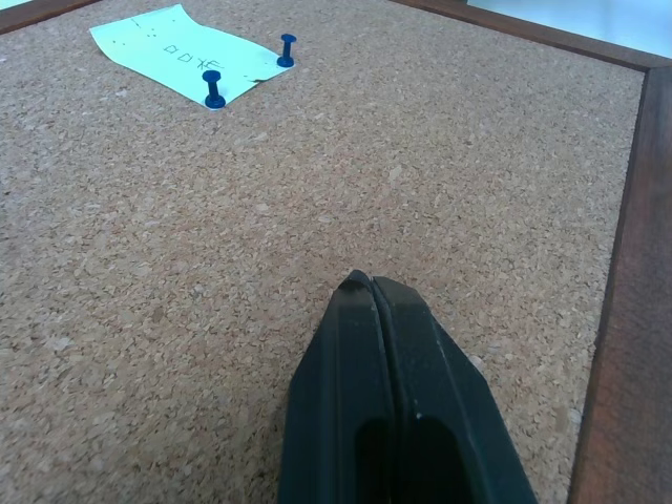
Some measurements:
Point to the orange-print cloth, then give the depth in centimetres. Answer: can't see any orange-print cloth
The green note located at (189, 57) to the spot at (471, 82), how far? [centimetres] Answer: around 12.6 centimeters
